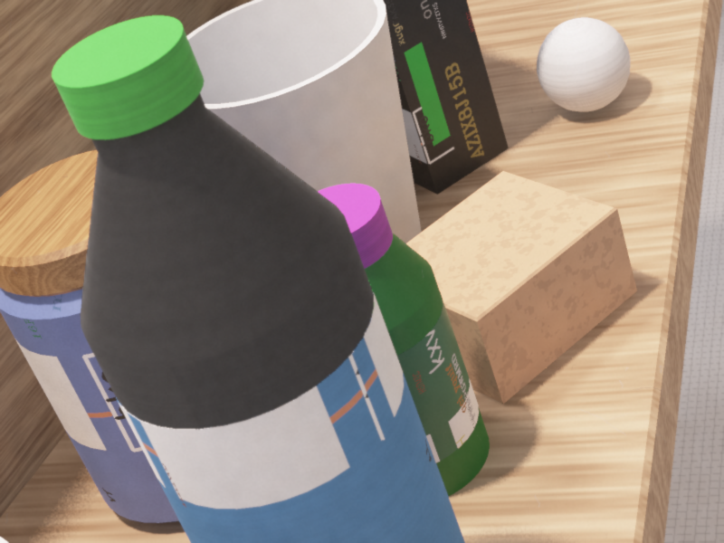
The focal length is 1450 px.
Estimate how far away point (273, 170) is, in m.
0.329
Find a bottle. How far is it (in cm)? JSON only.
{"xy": [238, 318], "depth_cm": 31.5}
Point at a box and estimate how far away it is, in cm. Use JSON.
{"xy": [525, 276], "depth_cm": 47.8}
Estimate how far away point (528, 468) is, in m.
0.459
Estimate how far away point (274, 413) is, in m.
0.326
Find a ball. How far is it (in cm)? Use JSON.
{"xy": [583, 64], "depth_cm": 60.0}
